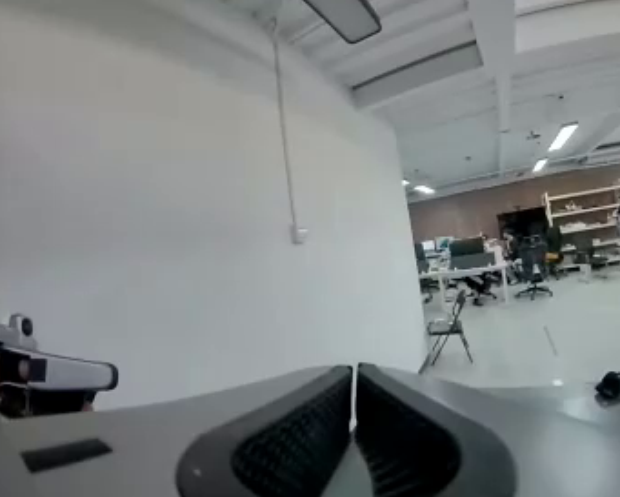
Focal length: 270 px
(1) How far is pixel (x=466, y=141) beyond pixel (x=270, y=288) as seen from the camera?
Solution: 2.37 m.
(2) Under 3 m from the camera, pixel (x=493, y=250)? Yes or no?
Solution: No.
(3) Distance of pixel (x=342, y=28) from the lens?
Solution: 1.05 m.
